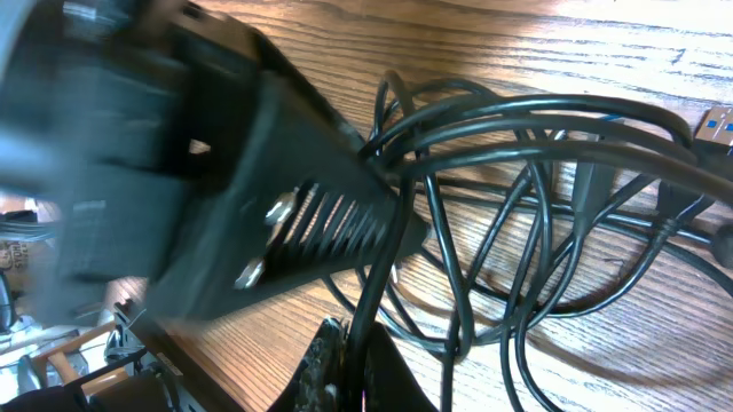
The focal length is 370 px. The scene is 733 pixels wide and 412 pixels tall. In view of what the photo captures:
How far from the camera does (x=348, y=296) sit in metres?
0.257

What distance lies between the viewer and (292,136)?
0.085 metres

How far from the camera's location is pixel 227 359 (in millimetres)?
365

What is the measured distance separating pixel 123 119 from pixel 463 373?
0.211 m

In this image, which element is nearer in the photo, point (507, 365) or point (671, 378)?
point (671, 378)

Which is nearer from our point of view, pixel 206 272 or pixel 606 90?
pixel 206 272

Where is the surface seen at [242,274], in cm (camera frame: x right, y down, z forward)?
(-3.2, 1.8, 9.9)

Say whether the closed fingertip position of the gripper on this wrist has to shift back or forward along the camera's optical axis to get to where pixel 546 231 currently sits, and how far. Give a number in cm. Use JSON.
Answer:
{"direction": "forward", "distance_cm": 6.8}

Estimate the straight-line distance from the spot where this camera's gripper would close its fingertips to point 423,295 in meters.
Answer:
0.133

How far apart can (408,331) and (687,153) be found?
0.162 m

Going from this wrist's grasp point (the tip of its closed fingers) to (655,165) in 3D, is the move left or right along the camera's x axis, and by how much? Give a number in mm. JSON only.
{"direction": "right", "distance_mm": 73}

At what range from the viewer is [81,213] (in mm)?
69

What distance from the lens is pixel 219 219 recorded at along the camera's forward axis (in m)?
0.085

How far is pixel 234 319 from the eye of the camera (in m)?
0.348

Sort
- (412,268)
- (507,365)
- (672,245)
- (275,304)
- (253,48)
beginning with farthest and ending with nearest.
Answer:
(275,304), (412,268), (507,365), (672,245), (253,48)

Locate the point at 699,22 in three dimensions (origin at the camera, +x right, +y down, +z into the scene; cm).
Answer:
(12.3, -6.7, 13.5)

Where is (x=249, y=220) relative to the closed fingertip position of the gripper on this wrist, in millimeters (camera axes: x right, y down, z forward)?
(-27, -31, -5)

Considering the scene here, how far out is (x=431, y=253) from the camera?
8.40 inches

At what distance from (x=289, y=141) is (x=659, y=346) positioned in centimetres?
17.5

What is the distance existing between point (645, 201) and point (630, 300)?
0.142 feet

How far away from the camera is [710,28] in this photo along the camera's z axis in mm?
133

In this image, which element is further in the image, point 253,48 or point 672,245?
point 672,245

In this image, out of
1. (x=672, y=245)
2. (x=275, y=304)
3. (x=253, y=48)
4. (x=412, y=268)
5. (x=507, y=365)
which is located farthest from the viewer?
(x=275, y=304)

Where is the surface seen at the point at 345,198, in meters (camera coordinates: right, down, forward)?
(-0.005, -0.002, 0.108)

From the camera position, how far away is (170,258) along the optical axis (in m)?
0.086

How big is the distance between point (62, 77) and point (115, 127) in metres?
0.023
